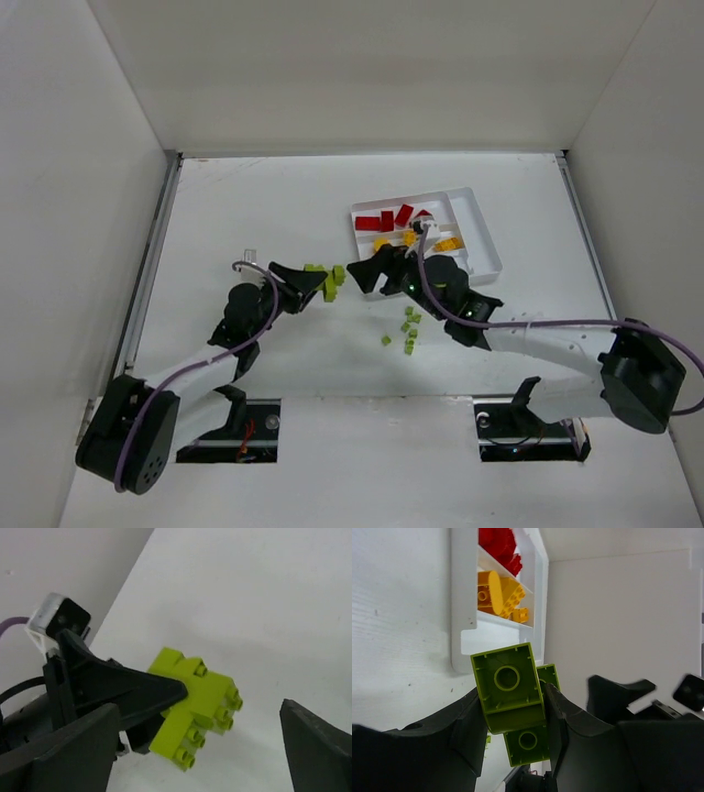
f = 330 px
d(the spot at (334, 775), the held legos at (194, 703)): 14.5 centimeters
d(the spot at (317, 693), the spot at (300, 663)): 4.1 centimeters
d(the spot at (322, 688), the spot at (36, 684)): 26.0 centimeters
d(the spot at (340, 642), the spot at (245, 751)): 15.0 centimeters
